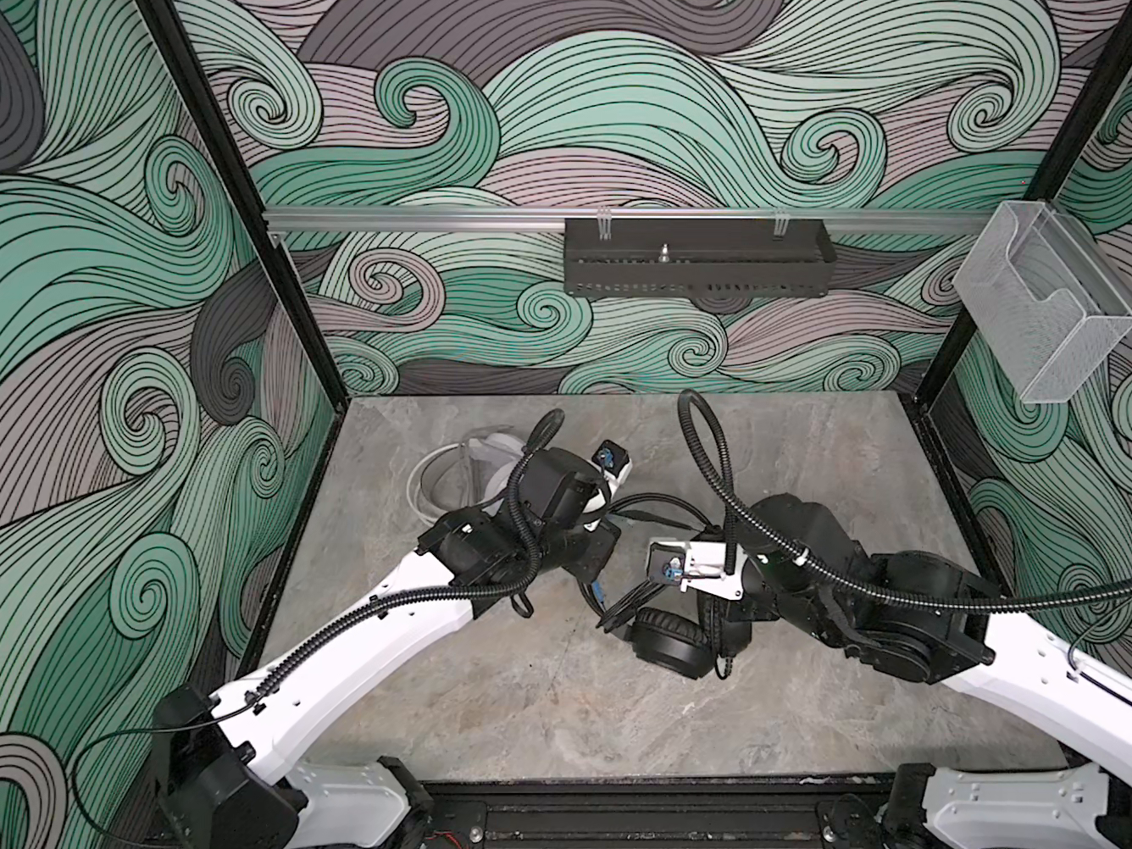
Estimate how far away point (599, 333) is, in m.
1.19
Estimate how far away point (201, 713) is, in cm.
40.5
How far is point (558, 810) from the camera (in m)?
0.78
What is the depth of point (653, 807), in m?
0.78
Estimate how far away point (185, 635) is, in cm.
82.8
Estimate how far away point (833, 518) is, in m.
0.45
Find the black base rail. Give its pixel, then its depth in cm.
(477, 825), 74.8 cm
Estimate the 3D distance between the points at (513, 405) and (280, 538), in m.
0.48
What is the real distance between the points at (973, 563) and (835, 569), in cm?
72.0
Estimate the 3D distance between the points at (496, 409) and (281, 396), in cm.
38.4
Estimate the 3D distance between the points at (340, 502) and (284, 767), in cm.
71.9
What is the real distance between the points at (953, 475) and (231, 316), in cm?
129.5
